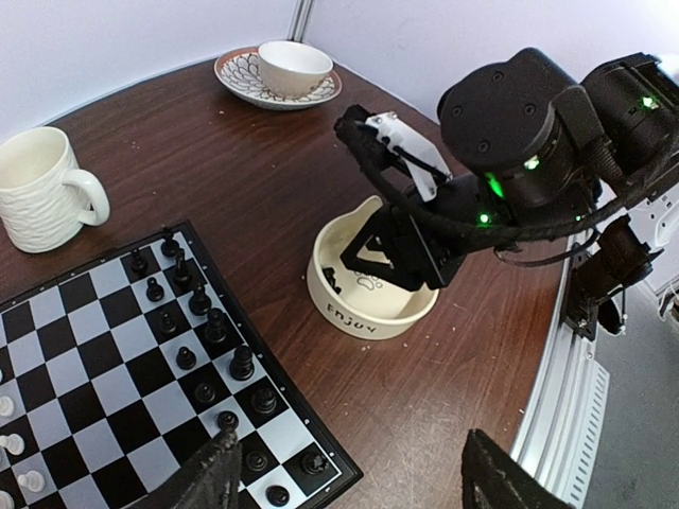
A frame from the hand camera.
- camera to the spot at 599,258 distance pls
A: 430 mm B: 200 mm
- A
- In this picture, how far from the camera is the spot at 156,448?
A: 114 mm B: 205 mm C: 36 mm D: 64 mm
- B
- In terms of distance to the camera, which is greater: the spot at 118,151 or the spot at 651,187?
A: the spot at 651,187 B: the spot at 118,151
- B
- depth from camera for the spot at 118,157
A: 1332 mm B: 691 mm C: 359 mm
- C
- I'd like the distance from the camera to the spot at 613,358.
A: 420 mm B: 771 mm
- A
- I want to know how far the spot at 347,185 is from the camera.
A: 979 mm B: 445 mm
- B
